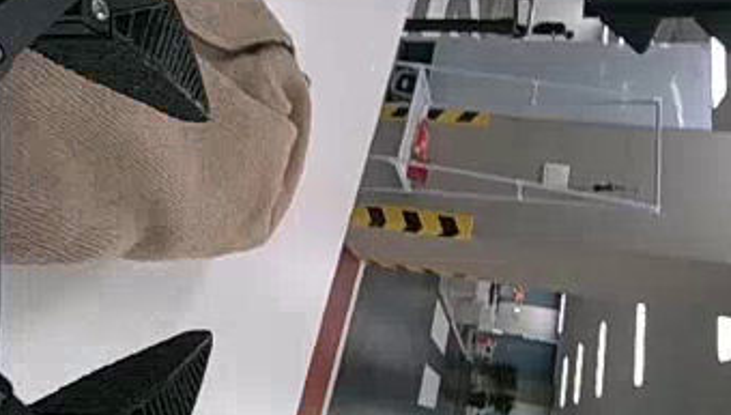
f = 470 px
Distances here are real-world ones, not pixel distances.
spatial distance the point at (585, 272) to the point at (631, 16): 1.22 metres
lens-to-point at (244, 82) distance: 0.30 metres
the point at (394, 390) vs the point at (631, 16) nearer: the point at (631, 16)
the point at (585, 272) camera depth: 2.35 metres
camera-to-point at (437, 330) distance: 7.03 metres
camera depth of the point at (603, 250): 2.06 metres
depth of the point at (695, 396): 3.90 metres
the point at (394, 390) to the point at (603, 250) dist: 3.28 metres
